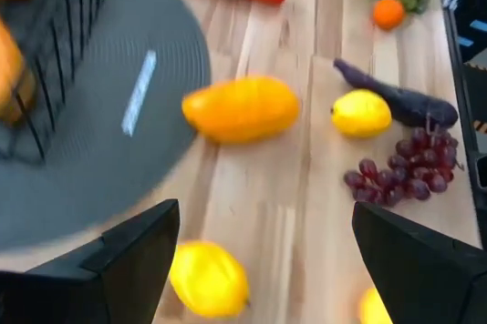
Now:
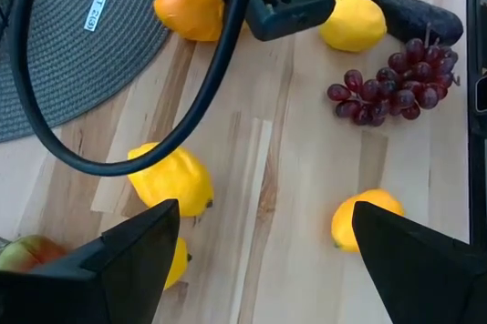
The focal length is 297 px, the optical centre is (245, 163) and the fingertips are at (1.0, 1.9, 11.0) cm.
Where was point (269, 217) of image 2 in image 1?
[298, 310]
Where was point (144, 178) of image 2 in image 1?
[186, 282]
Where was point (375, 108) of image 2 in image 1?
[390, 193]
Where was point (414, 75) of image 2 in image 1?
[421, 161]
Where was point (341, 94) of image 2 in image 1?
[358, 182]
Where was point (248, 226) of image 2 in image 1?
[279, 320]
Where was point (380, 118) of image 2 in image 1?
[395, 200]
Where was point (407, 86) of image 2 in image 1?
[417, 174]
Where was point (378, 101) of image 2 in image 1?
[393, 187]
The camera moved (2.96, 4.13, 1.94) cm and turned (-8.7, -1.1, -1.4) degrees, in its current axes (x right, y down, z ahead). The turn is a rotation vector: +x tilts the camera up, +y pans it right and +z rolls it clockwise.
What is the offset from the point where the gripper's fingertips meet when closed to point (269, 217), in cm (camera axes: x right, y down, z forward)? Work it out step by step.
In image 1: (298, 310)
Lens distortion: small
With the camera's turn undone = (298, 310) rotated by (8.7, 1.1, 1.4) degrees = (298, 259)
Disparity in y = 259 - 217 = 42 px
Pixels from centre = 259 - 163 = 96 px
Depth = (focal length * move down - pixels from centre * move ahead) / disparity = (297 * 4.13 - 96 * 1.94) / 42 = (1226.61 - 186.24) / 42 = 1040.37 / 42 = 24.8 cm
Right of the camera = (x - centre x) * depth / focal length = (269 - 245) * 24.8 / 297 = 2.0 cm
Down from the camera = (y - centre y) * depth / focal length = (217 - 163) * 24.8 / 297 = 4.5 cm
From the fingertips = (right, down, depth) - fingertips = (2.0, 4.5, 24.8) - (1.0, 1.9, 11.0) = (1.0, 2.6, 13.8) cm
Is that point where the fingertips would close? no
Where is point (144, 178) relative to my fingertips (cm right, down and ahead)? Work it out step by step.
In image 1: (186, 282)
Lens distortion: small
With the camera's turn undone = (186, 282) rotated by (8.7, 1.1, 1.4) degrees = (192, 231)
Disparity in y = 231 - 178 = 53 px
Pixels from centre = 231 - 163 = 68 px
Depth = (focal length * move down - pixels from centre * move ahead) / disparity = (297 * 4.13 - 68 * 1.94) / 53 = (1226.61 - 131.92) / 53 = 1094.69 / 53 = 20.7 cm
Right of the camera = (x - centre x) * depth / focal length = (144 - 245) * 20.7 / 297 = -7.0 cm
Down from the camera = (y - centre y) * depth / focal length = (178 - 163) * 20.7 / 297 = 1.0 cm
From the fingertips = (right, down, depth) - fingertips = (-7.0, 1.0, 20.7) - (1.0, 1.9, 11.0) = (-8.0, -0.9, 9.7) cm
Is that point where the fingertips would close? no
